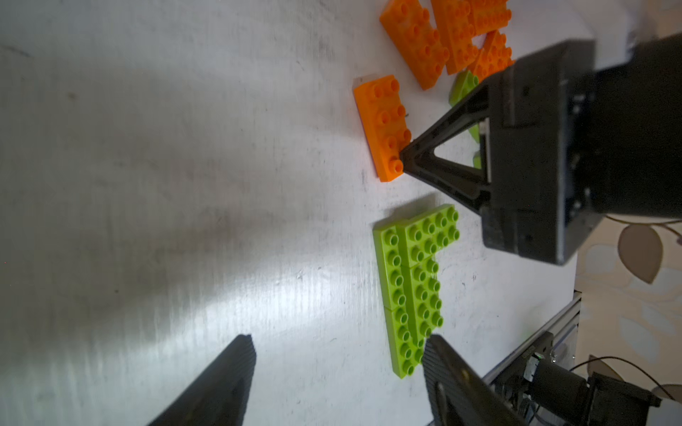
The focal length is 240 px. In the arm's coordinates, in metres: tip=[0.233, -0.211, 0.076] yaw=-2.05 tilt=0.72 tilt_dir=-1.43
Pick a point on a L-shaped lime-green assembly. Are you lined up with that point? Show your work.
L-shaped lime-green assembly: at (410, 280)
Going straight down, the gripper lands at: (280, 293)
Offset right in the image ≈ 0.097 m
Offset up in the image ≈ -0.007 m (measured parallel to the ground, though from here the point appears above the landing spot)
Image right, in the arm's axes = (cos(yaw), sin(yaw)) = (cos(-2.05), sin(-2.05)) = (-0.461, -0.887)
Image up, in the arm's axes = (-sin(yaw), cos(yaw)) = (0.887, -0.461)
Move = offset right * image right + offset up * image up = 0.097 * (-0.461, -0.887) + (-0.007) * (0.887, -0.461) = (-0.051, -0.083) m
Goal = tip + move = (0.233, -0.211) + (-0.051, -0.083) = (0.182, -0.294) m
Distance to move = sqrt((-0.051)^2 + (-0.083)^2) = 0.097 m
Lined up (within 0.02 m)? 0.097 >= 0.02, so no
